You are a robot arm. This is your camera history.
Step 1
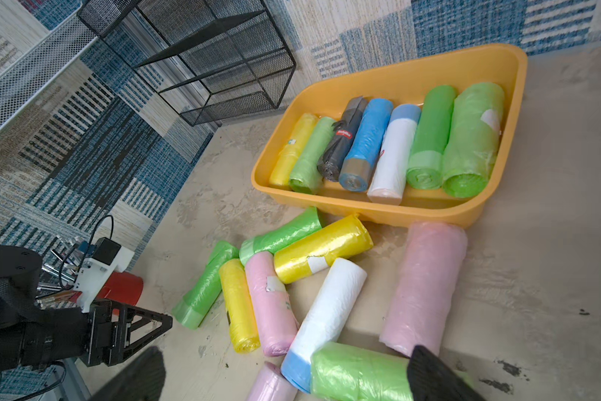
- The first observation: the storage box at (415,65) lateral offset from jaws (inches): 7.6 right
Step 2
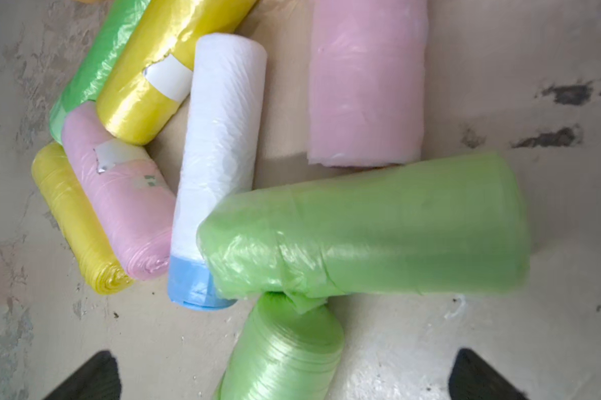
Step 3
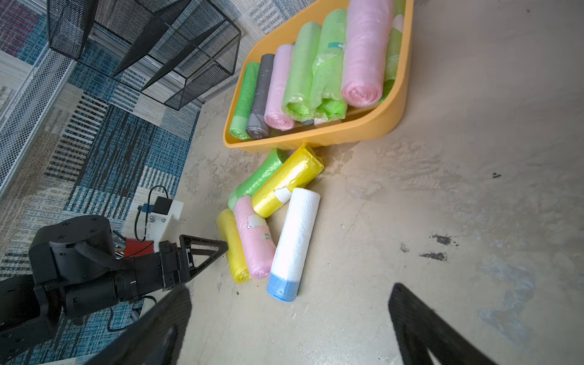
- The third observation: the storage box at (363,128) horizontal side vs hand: right
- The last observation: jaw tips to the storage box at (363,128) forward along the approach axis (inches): 7.1
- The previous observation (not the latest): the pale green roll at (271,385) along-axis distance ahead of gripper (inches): 1.5
